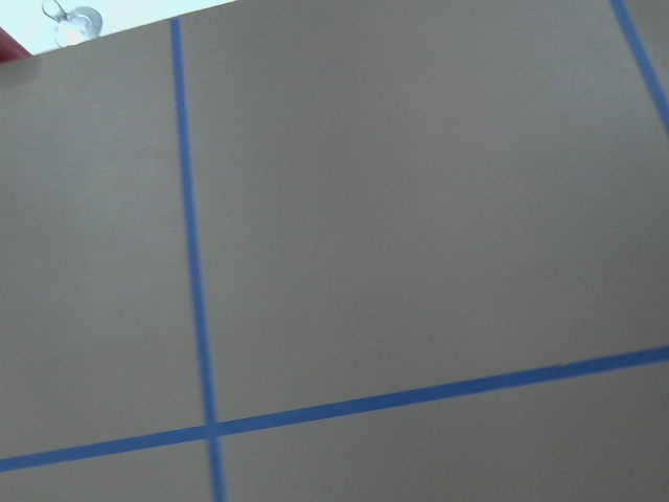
Estimate the distance from the camera to pixel (232, 144). In inches, please.
Answer: That's 17.4 in.
Estimate the distance from the camera to pixel (248, 213). In inches, please.
Answer: That's 16.7 in.
Estimate the distance from the camera to pixel (129, 289). In inches, please.
Answer: That's 16.7 in.
Estimate the distance from the camera to pixel (665, 240). In inches, please.
Answer: That's 14.3 in.
Estimate the distance from the camera to pixel (663, 414). In inches, please.
Answer: That's 13.3 in.
Estimate the distance from the camera to pixel (216, 299). In inches, please.
Answer: That's 16.1 in.
